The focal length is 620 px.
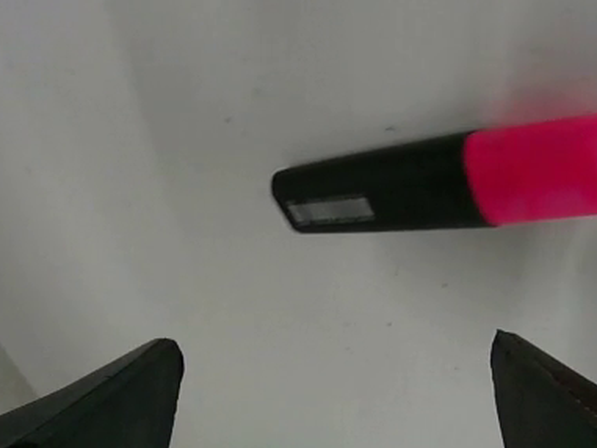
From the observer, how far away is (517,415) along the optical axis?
11.9 cm

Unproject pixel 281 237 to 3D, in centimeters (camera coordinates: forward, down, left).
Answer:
(23.7, 0.5, 0.6)

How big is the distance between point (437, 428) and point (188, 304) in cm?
13.3

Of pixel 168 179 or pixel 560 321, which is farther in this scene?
pixel 168 179

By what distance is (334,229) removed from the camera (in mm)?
200

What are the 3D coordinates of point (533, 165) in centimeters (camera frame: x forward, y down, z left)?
(14.5, -1.4, -5.6)

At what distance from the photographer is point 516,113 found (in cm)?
15.5

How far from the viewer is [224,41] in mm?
192

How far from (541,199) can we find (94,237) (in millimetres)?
230

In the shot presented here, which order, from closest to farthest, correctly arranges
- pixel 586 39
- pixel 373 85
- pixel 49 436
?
pixel 49 436, pixel 586 39, pixel 373 85

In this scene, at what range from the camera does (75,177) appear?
28.7 centimetres

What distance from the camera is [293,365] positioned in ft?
0.966

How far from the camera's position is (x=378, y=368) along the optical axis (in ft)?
0.853

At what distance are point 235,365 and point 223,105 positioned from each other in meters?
0.163

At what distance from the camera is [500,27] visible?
14.4 centimetres

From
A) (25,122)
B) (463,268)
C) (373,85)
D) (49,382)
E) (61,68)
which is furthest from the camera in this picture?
(49,382)

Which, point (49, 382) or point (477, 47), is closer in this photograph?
point (477, 47)

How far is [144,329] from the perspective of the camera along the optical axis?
35.5 centimetres

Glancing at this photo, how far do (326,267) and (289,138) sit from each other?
5.5 cm

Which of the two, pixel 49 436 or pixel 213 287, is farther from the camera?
pixel 213 287

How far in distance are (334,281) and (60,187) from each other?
0.143 meters

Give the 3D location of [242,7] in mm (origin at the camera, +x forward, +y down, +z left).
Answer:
(181, -61, 15)

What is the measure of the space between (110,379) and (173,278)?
18.8 centimetres
